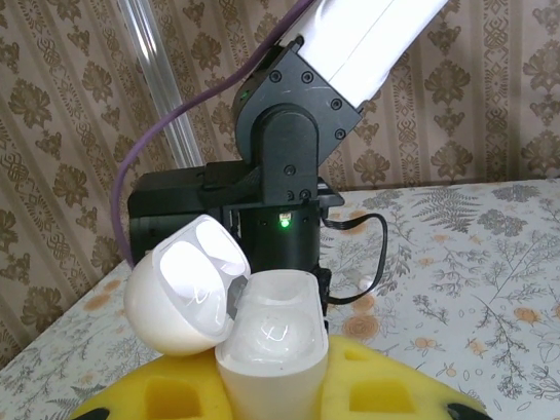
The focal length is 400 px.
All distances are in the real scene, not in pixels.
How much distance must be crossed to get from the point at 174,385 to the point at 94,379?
1.529 ft

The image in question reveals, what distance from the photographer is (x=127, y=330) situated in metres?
0.525

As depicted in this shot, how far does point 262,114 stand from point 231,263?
0.481 ft

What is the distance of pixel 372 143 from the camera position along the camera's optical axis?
0.752m

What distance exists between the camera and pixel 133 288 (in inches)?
2.67

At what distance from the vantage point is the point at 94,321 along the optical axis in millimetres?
560

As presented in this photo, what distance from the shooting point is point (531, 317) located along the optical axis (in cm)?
39.3

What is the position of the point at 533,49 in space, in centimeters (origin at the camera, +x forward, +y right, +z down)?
(59.8, 37.6, -23.7)

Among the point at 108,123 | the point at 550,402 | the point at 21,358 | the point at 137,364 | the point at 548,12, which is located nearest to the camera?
the point at 550,402

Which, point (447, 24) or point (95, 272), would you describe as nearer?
point (447, 24)

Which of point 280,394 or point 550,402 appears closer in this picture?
point 280,394

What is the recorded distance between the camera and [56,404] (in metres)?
0.433

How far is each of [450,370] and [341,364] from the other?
0.342 metres

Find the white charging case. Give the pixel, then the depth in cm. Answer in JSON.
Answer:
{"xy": [274, 350], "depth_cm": 6.6}

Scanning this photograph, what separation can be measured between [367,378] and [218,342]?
26 mm

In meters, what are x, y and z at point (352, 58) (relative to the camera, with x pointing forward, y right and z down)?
(0.224, 0.040, -0.084)

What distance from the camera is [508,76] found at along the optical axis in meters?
0.623

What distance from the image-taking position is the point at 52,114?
618 mm
